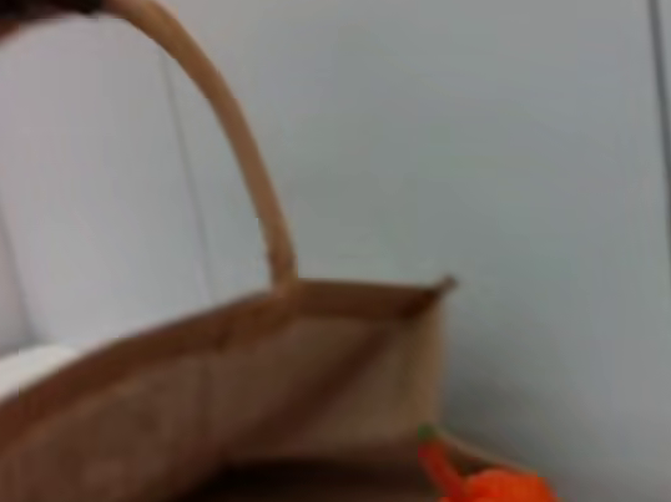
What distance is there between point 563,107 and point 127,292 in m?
0.51

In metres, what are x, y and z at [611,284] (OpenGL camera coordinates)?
(0.143, -0.017, -0.392)

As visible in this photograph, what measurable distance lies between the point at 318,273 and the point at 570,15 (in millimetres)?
257

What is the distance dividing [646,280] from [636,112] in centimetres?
8.5

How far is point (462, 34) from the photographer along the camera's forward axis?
0.40 m

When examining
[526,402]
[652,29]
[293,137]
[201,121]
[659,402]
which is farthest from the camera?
[201,121]

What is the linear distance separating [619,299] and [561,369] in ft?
0.19

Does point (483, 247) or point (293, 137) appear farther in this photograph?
point (293, 137)

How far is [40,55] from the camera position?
719 millimetres

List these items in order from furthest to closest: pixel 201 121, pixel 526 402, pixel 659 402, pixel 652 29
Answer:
pixel 201 121
pixel 526 402
pixel 659 402
pixel 652 29

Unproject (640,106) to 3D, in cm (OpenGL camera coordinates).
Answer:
(14.3, 6.8, -35.4)

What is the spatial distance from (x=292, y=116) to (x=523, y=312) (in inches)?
7.96

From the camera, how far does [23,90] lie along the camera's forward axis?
2.534 feet

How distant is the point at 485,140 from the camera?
414 mm

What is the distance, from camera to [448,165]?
436 millimetres

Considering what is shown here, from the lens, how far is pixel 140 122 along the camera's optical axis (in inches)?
25.58

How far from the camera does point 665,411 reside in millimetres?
393

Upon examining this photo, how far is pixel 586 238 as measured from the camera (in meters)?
0.39

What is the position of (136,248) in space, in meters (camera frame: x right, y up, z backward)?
(-0.189, 0.002, -0.723)

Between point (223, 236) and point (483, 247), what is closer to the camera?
point (483, 247)

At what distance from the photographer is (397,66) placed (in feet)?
1.43

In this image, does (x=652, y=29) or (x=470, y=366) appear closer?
(x=652, y=29)

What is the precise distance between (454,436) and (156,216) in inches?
13.33
